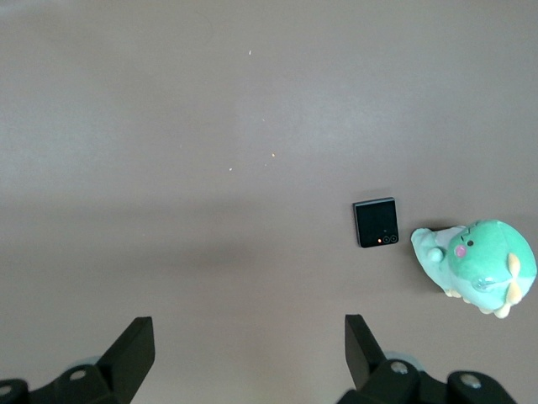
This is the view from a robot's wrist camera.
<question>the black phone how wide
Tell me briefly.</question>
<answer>A grasp on the black phone requires a jaw opening of about 7 centimeters.</answer>
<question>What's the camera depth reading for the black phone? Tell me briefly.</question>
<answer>The distance from the camera to the black phone is 58 centimeters.</answer>
